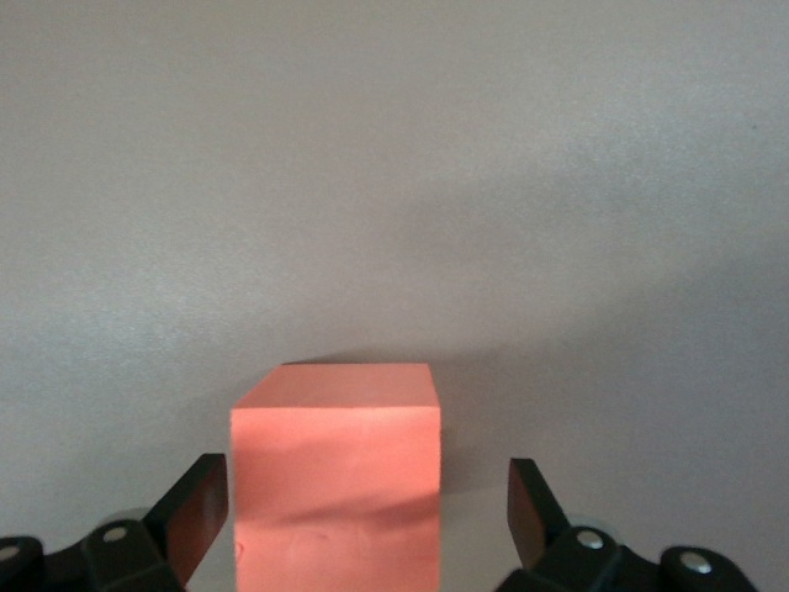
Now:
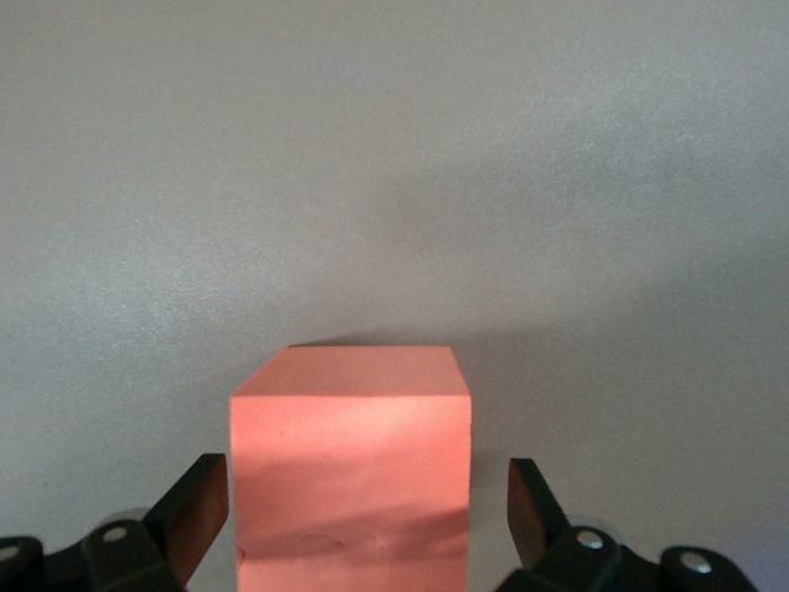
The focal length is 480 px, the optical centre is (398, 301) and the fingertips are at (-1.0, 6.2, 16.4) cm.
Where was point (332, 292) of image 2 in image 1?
[321, 315]
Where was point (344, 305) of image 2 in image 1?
[332, 326]
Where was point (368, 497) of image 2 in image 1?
[352, 496]
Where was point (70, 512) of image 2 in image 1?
[73, 514]
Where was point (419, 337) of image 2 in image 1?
[400, 355]
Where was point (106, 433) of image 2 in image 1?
[114, 445]
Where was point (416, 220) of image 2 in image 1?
[396, 250]
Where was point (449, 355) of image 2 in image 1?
[425, 371]
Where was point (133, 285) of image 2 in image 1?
[141, 309]
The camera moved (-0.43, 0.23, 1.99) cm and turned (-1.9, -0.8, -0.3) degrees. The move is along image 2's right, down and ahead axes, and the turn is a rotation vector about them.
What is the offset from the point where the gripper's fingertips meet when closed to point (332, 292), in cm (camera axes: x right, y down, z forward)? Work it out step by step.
Same point in image 1: (321, 315)
Lens distortion: small
Corrected for the turn = (321, 315) rotated by (1.9, 0.8, 0.3) degrees = (328, 299)
Disparity in y = 299 − 292 = 7 px, too small to triangulate
Estimated depth ≈ 17.5 cm
Right of the camera = (x − centre x) × depth ÷ focal length = (332 − 398) × 17.5 ÷ 480 = -2.4 cm
Down from the camera = (y − centre y) × depth ÷ focal length = (292 − 301) × 17.5 ÷ 480 = -0.3 cm
Offset = (right, down, depth) − fingertips = (-2.4, -0.3, 17.5) − (-1.0, 6.2, 16.4) = (-1.4, -6.5, 1.1) cm
Between the fingers? no
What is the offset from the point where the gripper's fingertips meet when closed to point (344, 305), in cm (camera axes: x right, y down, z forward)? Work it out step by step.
Same point in image 1: (332, 326)
Lens distortion: small
Corrected for the turn = (332, 326) rotated by (1.9, 0.8, 0.3) degrees = (339, 310)
Disparity in x = 339 − 344 = -5 px, too small to triangulate
Estimated depth ≈ 17.5 cm
Right of the camera = (x − centre x) × depth ÷ focal length = (344 − 398) × 17.5 ÷ 480 = -2.0 cm
Down from the camera = (y − centre y) × depth ÷ focal length = (305 − 301) × 17.5 ÷ 480 = 0.1 cm
Offset = (right, down, depth) − fingertips = (-2.0, 0.1, 17.5) − (-1.0, 6.2, 16.4) = (-1.0, -6.1, 1.1) cm
Between the fingers? no
